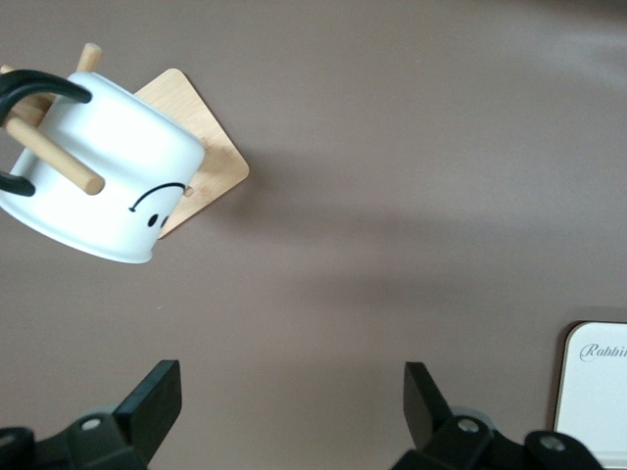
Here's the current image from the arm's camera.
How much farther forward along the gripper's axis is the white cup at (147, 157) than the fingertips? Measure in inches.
2.2
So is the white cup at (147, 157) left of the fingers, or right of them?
left
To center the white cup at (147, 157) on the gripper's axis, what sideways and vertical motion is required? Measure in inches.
left 3.3 and up 4.1
